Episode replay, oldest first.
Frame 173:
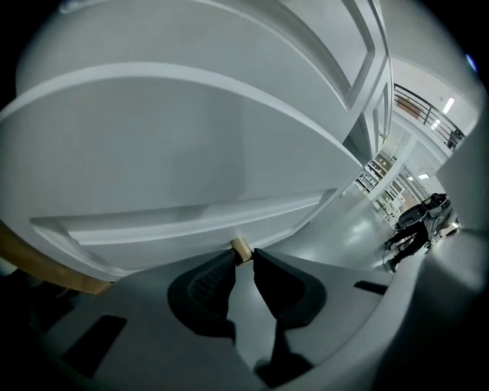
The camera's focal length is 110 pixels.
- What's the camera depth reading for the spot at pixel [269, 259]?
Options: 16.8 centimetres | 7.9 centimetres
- 7.9 centimetres
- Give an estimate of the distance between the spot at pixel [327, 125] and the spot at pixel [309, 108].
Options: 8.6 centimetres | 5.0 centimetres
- 5.0 centimetres
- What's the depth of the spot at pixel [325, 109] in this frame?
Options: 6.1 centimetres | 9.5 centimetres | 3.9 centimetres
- 9.5 centimetres
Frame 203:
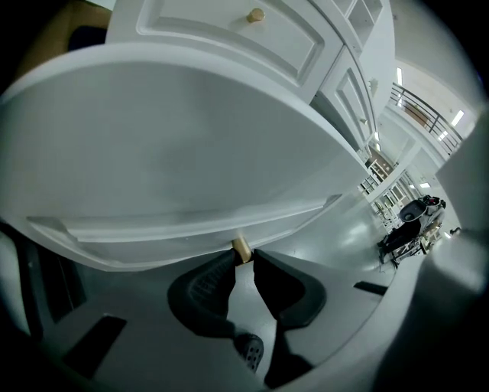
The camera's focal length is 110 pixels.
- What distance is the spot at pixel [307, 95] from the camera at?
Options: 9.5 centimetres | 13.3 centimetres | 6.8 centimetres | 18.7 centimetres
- 18.7 centimetres
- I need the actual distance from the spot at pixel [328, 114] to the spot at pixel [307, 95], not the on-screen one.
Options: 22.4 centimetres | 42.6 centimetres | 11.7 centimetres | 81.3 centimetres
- 22.4 centimetres
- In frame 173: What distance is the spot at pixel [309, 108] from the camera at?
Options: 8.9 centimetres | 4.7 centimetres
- 8.9 centimetres
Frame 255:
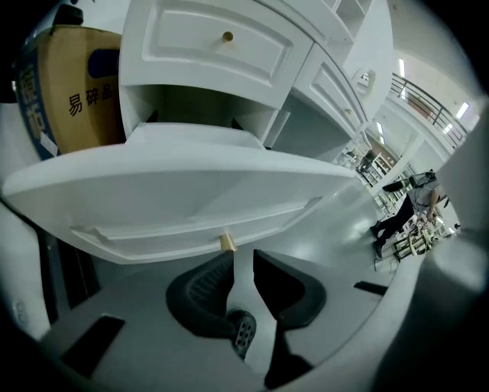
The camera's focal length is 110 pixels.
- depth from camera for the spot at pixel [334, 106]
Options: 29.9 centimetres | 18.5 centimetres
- 29.9 centimetres
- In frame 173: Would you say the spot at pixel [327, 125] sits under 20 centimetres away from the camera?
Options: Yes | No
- Yes
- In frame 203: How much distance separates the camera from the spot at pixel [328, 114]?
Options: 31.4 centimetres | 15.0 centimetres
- 31.4 centimetres
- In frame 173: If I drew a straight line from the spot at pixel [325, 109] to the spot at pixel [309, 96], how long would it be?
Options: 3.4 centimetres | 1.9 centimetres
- 3.4 centimetres
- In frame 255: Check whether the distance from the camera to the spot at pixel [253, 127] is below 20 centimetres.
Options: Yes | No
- No
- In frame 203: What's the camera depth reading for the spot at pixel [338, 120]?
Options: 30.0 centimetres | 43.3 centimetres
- 30.0 centimetres
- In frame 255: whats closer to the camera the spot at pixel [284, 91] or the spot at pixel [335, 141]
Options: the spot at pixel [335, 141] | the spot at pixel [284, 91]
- the spot at pixel [284, 91]
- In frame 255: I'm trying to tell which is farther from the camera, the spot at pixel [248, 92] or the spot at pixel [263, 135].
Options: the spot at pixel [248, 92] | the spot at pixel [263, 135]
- the spot at pixel [263, 135]
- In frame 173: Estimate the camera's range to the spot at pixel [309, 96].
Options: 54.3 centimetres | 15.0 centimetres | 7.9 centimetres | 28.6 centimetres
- 7.9 centimetres
